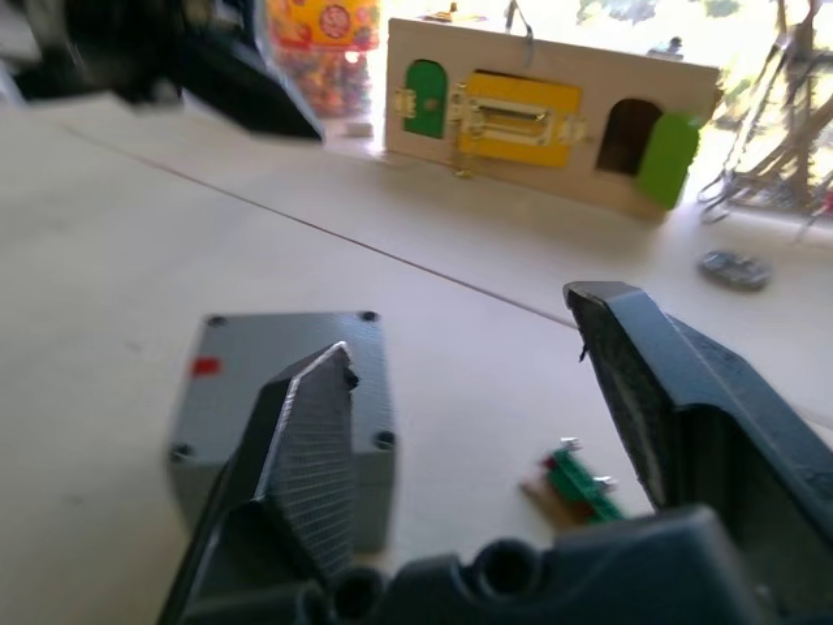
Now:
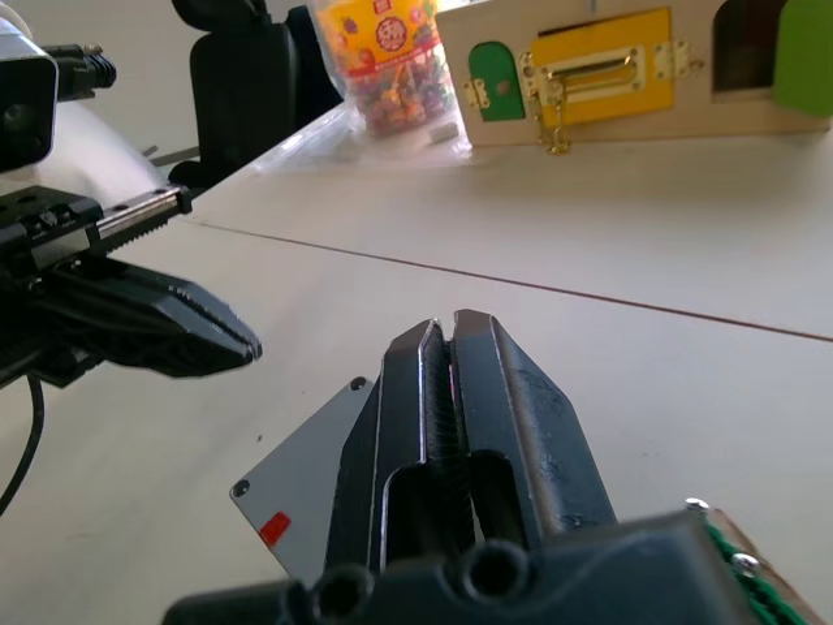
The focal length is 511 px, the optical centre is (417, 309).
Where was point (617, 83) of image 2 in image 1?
[527, 134]
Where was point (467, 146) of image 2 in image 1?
[380, 148]
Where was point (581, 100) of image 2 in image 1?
[495, 138]
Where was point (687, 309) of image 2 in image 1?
[558, 320]
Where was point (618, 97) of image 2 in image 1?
[526, 145]
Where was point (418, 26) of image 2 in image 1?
[361, 26]
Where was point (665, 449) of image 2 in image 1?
[539, 417]
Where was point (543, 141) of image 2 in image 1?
[452, 163]
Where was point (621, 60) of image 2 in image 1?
[535, 116]
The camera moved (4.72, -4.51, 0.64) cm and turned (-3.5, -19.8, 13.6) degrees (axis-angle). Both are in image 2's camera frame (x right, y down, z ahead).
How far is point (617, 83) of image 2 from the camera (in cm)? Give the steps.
Match in image 1: (527, 134)
Lens distortion: small
With the camera's turn undone = (527, 134) rotated by (3.5, 19.8, -13.6) degrees = (680, 24)
Disparity in x = 680 - 617 = 63 px
Pixels from centre = 680 - 417 = 263 px
Depth = (focal length · move right - pixels from centre · move ahead) / disparity = (511 · 4.72 - 263 · 0.64) / 63 = (2411.92 - 168.32) / 63 = 2243.6 / 63 = 35.6 cm
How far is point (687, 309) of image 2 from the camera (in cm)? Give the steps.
Match in image 1: (558, 320)
Lens distortion: small
With the camera's turn undone = (558, 320) rotated by (3.5, 19.8, -13.6) degrees = (771, 225)
Disparity in x = 771 - 687 = 84 px
Pixels from centre = 771 - 417 = 354 px
Depth = (focal length · move right - pixels from centre · move ahead) / disparity = (511 · 4.72 - 354 · 0.64) / 84 = (2411.92 - 226.56) / 84 = 2185.36 / 84 = 26.0 cm
